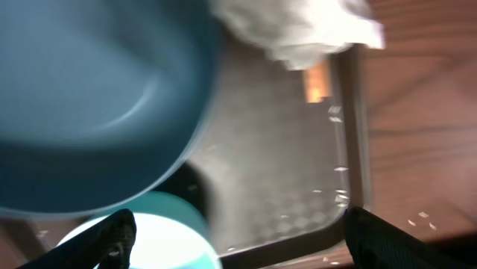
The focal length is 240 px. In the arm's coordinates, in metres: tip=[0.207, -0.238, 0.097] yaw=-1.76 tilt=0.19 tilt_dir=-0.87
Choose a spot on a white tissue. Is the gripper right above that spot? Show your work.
White tissue: at (302, 29)
Where the gripper would land: (223, 138)
Offset right in the picture ≈ 0.048 m
Offset up in the picture ≈ 0.078 m
Picture right, in the arm's axes = (cos(yaw), sin(yaw)) = (cos(-1.76), sin(-1.76)) = (-0.188, -0.982)
Picture up, in the arm's axes = (-sin(yaw), cos(yaw)) = (0.982, -0.188)
Move = offset right × picture right + offset up × picture up = 0.048 × (-0.188, -0.982) + 0.078 × (0.982, -0.188) = (0.068, -0.062) m
Goal = tip + move = (0.207, -0.238) + (0.068, -0.062) = (0.275, -0.300) m
Length of the move = √(0.068² + (-0.062)²) = 0.092 m
Lined up (within 0.02 m)? 0.092 ≥ 0.02, so no
